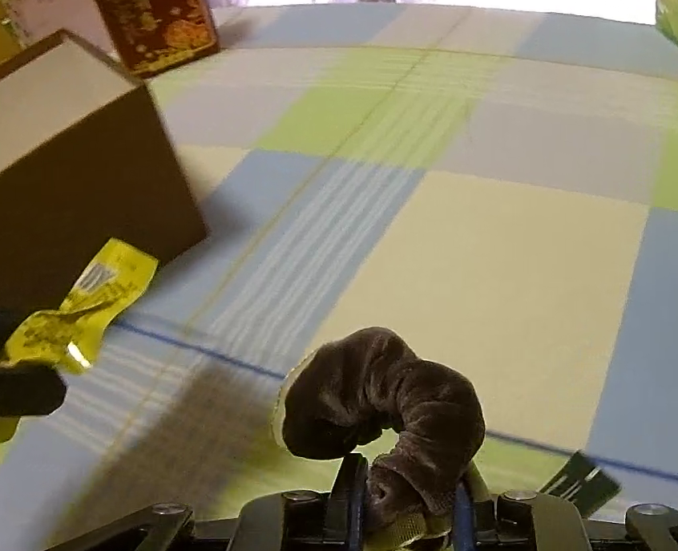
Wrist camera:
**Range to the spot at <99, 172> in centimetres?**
The depth is 32.4 cm.

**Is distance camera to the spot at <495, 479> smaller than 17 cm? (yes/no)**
no

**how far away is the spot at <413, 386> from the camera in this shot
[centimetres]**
Depth: 13.2 cm.

